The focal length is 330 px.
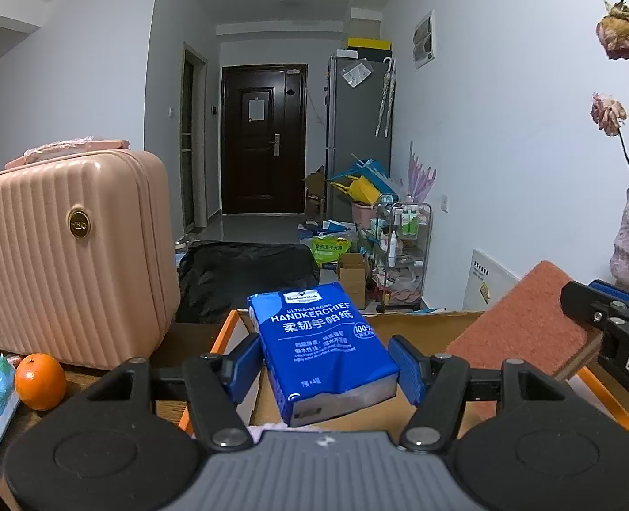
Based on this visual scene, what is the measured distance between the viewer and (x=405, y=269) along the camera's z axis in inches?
77.06

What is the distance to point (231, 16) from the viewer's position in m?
3.224

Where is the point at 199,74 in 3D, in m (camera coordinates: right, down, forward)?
(-1.374, -2.134, 3.322)

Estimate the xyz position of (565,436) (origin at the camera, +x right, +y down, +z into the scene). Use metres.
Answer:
(0.052, 0.038, 0.046)

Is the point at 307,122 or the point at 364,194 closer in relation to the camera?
the point at 364,194

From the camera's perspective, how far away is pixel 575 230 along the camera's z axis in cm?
70.5

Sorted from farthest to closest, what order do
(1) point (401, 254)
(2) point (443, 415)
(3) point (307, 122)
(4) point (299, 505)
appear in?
(3) point (307, 122)
(1) point (401, 254)
(2) point (443, 415)
(4) point (299, 505)

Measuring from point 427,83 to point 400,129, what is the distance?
64.4 cm

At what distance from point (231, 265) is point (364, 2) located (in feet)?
10.150

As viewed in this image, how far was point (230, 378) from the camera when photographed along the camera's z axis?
102 mm

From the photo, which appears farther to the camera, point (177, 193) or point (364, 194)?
point (177, 193)

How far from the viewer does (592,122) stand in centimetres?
58.6

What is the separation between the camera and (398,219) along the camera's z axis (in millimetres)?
1784

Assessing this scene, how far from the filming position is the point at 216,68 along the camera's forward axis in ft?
12.272

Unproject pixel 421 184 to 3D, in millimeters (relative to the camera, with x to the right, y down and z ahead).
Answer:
(669, -450, 1981)

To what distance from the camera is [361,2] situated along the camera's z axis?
2617mm

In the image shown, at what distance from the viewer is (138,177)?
280 millimetres

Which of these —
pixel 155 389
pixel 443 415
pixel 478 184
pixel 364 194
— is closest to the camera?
pixel 443 415

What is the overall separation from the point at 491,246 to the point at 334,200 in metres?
1.759

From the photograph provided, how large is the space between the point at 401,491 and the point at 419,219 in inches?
72.59

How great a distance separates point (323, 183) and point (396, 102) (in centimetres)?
168.4

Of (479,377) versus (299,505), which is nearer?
(299,505)

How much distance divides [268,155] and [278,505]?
4583 millimetres
